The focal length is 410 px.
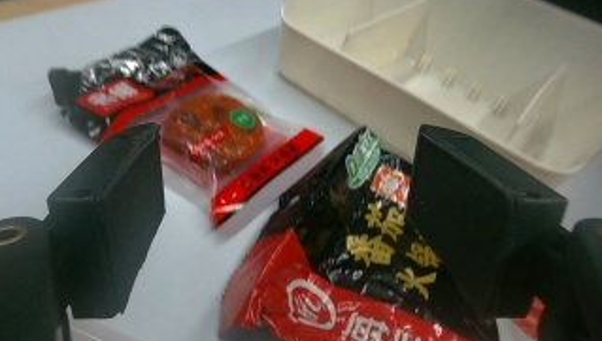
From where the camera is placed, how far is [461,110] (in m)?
0.367

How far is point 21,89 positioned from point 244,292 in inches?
8.58

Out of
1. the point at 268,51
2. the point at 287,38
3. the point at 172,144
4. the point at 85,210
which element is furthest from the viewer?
the point at 268,51

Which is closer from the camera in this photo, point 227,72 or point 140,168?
point 140,168

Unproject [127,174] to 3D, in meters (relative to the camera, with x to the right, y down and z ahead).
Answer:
(-0.035, 0.001, 0.079)

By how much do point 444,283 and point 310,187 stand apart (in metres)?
0.079

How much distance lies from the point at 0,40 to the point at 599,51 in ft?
1.456

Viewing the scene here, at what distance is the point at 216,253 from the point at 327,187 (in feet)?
0.220

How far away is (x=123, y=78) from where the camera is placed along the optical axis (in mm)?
278

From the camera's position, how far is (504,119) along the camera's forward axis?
1.187ft

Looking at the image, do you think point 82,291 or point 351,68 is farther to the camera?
point 351,68

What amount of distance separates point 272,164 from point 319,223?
5.7 centimetres

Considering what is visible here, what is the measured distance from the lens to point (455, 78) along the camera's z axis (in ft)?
1.237

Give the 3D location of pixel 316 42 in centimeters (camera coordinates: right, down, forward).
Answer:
(1.0, -9.0, 29.0)

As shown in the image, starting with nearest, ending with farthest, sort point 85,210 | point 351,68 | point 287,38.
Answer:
point 85,210 < point 351,68 < point 287,38

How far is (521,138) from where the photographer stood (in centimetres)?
34.0

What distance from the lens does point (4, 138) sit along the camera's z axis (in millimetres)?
228

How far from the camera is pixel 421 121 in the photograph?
0.888ft

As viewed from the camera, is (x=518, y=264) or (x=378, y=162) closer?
(x=518, y=264)

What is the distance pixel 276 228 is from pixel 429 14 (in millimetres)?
268

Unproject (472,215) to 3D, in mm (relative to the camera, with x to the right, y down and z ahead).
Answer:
(35, 9, 87)

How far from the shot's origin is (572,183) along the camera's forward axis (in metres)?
0.330

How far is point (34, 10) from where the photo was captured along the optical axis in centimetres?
35.4
